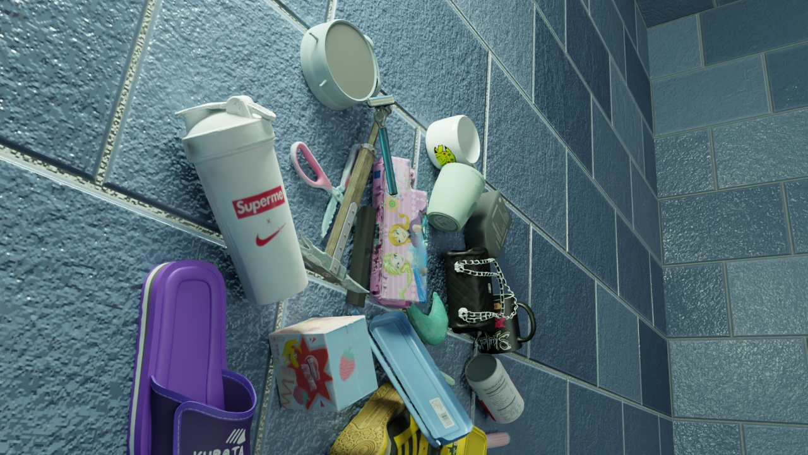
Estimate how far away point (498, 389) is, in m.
1.035
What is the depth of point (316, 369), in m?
0.651
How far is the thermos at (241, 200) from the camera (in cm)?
63.5
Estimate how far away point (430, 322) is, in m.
0.939
